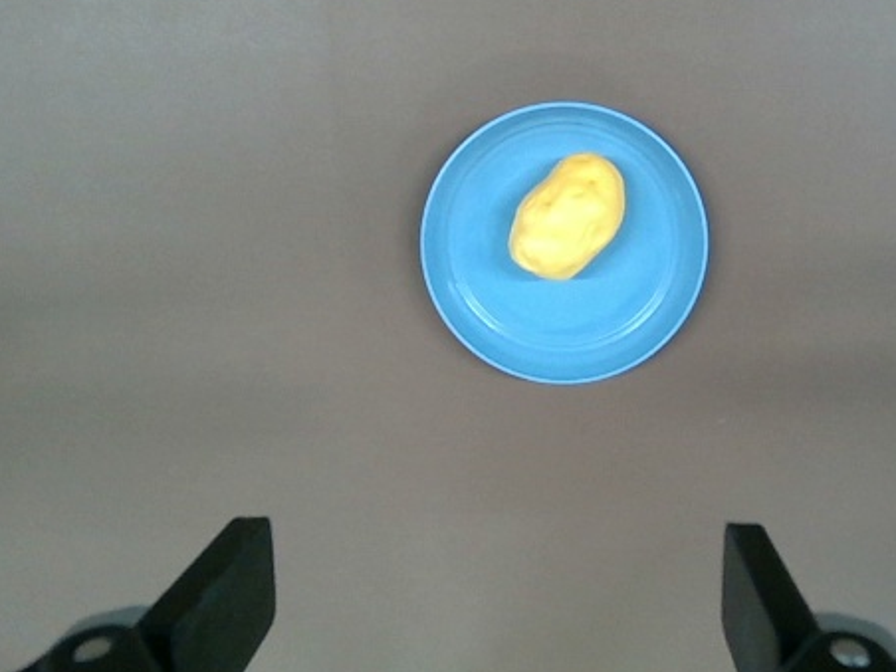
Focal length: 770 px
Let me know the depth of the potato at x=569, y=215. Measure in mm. approx. 503 millimeters
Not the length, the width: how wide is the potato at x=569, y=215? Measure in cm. approx. 6.1 centimeters
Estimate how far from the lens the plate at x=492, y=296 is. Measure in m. approx. 0.561 meters
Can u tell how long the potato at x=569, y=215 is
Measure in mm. approx. 93 millimeters
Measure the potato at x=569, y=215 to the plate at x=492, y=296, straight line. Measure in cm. approx. 9.8 centimeters
